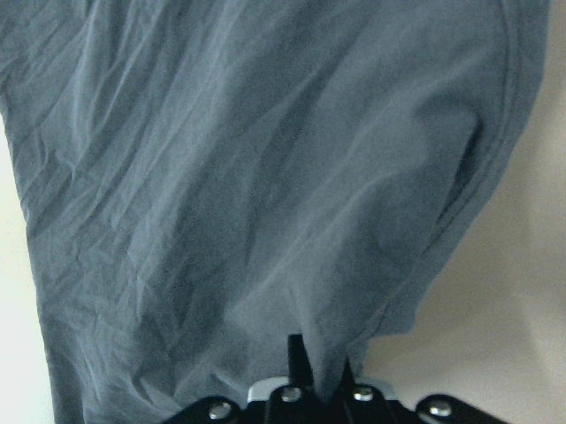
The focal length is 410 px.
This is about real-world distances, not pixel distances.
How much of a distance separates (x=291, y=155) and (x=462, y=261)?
0.311 ft

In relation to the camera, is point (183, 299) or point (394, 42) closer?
point (394, 42)

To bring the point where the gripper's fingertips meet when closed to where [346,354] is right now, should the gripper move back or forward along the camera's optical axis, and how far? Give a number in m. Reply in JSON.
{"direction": "back", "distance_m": 0.020}

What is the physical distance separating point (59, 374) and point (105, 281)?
0.271ft

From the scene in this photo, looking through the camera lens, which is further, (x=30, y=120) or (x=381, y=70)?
(x=30, y=120)

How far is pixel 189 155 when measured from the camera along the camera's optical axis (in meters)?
0.225

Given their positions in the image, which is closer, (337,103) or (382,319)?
(382,319)

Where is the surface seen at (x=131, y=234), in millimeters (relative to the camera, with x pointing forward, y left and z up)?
(257, 99, -16)

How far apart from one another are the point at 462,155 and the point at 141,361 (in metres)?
0.218

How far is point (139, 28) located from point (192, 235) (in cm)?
13.0

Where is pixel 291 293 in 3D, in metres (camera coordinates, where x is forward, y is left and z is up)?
(0.177, -0.001, -0.037)

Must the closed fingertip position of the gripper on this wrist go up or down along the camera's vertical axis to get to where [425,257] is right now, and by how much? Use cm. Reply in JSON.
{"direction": "up", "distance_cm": 4.0}

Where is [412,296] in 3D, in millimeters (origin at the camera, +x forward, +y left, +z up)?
(173, -53, -37)

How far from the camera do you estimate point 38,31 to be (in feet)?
0.967

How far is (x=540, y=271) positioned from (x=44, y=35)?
34.2 centimetres

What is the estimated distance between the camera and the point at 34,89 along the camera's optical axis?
29.5 cm

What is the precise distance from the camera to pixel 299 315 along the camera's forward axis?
0.537ft

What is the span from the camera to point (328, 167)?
19.6 cm

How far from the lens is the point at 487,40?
6.32 inches

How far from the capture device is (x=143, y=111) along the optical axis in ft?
0.825

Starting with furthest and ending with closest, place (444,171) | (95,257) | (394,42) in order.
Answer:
(95,257), (394,42), (444,171)

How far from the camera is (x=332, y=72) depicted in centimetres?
19.6

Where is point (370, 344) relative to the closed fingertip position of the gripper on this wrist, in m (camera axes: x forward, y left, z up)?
(0.043, -0.030, -0.007)

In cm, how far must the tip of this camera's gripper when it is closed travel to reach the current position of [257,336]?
5.2

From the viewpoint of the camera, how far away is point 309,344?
147mm

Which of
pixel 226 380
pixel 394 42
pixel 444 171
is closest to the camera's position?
pixel 444 171

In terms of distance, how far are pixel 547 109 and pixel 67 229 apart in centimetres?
28.7
